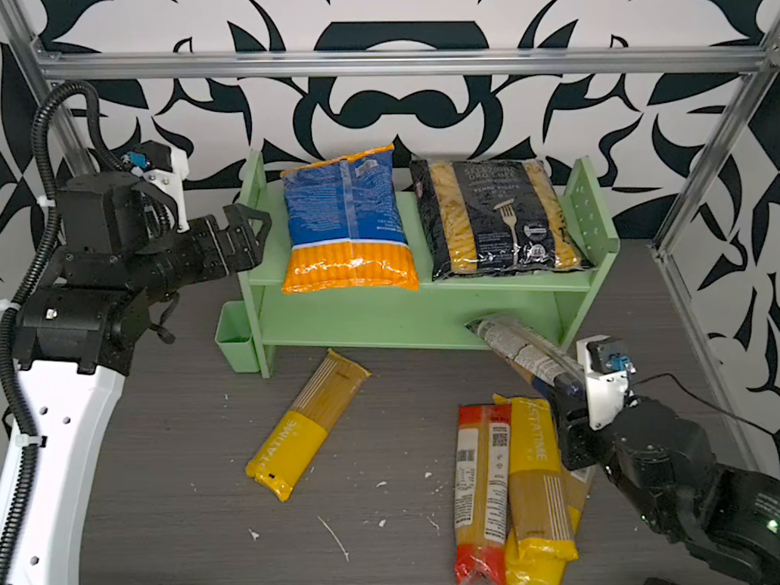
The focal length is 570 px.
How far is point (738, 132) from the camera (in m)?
1.031
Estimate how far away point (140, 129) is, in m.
1.065
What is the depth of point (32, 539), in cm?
38.8
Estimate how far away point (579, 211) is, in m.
0.894
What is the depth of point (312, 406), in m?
0.952
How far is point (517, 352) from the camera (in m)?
0.744
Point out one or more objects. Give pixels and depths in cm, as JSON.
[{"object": "black penne pasta bag", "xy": [483, 216], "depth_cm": 80.9}, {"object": "small green bin", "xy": [239, 345], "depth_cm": 95.2}]
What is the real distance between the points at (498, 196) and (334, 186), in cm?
23.8
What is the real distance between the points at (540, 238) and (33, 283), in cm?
60.0
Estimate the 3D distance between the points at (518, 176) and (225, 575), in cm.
73.1
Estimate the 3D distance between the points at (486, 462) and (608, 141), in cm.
65.1
